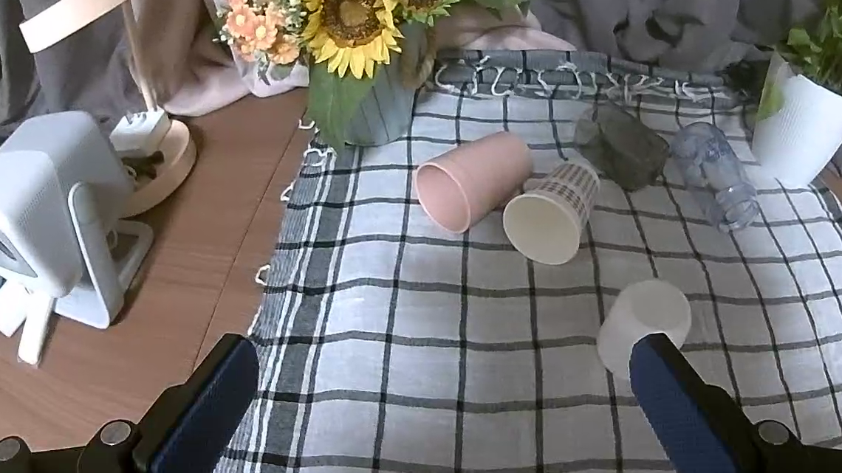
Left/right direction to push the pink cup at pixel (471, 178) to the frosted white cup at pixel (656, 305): right.
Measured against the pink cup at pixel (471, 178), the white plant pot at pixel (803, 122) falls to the right in the image.
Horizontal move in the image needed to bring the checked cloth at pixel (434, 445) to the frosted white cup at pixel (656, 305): right.
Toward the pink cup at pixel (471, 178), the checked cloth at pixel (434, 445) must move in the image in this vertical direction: up.
